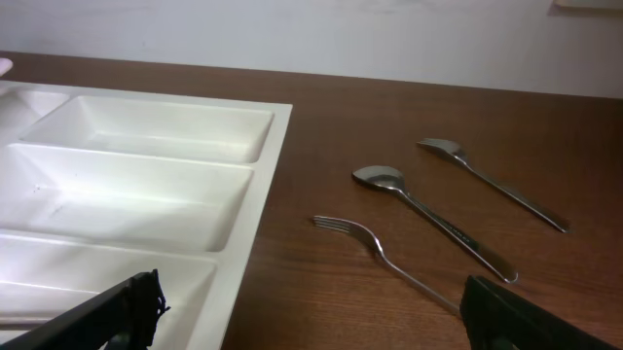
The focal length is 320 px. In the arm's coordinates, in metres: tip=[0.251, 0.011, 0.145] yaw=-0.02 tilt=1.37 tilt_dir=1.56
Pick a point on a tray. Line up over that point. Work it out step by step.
Tray: at (137, 173)
Going straight down, the gripper lands: below the image
Error right in the image: about -0.173 m
Error up in the image: about 0.193 m
Image right, in the arm's axes = (cos(yaw), sin(yaw)) = (cos(-0.02), sin(-0.02)) = (1.000, -0.020)
Image up, in the arm's axes = (-sin(yaw), cos(yaw)) = (0.020, 1.000)
Move = error right * image right + error up * image up = -0.173 * (1.000, -0.020) + 0.193 * (0.020, 1.000) = (-0.169, 0.196) m
Target = tip + move = (0.251, 0.011) + (-0.169, 0.196) = (0.082, 0.207) m
Length of the move = sqrt((-0.169)^2 + 0.196^2) = 0.259 m
Lined up before the move (within 0.02 m)? 0.259 >= 0.02, so no
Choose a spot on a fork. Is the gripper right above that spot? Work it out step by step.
Fork: at (446, 149)
Going straight down, the gripper lands: below the image
Error right in the image: about 0.168 m
Error up in the image: about 0.286 m
Image right, in the arm's axes = (cos(yaw), sin(yaw)) = (cos(-0.02), sin(-0.02)) = (1.000, -0.020)
Image up, in the arm's axes = (-sin(yaw), cos(yaw)) = (0.020, 1.000)
Move = error right * image right + error up * image up = 0.168 * (1.000, -0.020) + 0.286 * (0.020, 1.000) = (0.174, 0.283) m
Target = tip + move = (0.251, 0.011) + (0.174, 0.283) = (0.425, 0.294) m
Length of the move = sqrt(0.174^2 + 0.283^2) = 0.332 m
Lined up (within 0.02 m)? 0.332 >= 0.02, so no
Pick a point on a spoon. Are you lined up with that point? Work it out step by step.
Spoon: at (380, 178)
Going straight down, the gripper lands: below the image
Error right in the image: about 0.074 m
Error up in the image: about 0.226 m
Image right, in the arm's axes = (cos(yaw), sin(yaw)) = (cos(-0.02), sin(-0.02)) = (1.000, -0.020)
Image up, in the arm's axes = (-sin(yaw), cos(yaw)) = (0.020, 1.000)
Move = error right * image right + error up * image up = 0.074 * (1.000, -0.020) + 0.226 * (0.020, 1.000) = (0.079, 0.225) m
Target = tip + move = (0.251, 0.011) + (0.079, 0.225) = (0.330, 0.236) m
Length of the move = sqrt(0.079^2 + 0.225^2) = 0.238 m
Lined up (within 0.02 m)? 0.238 >= 0.02, so no
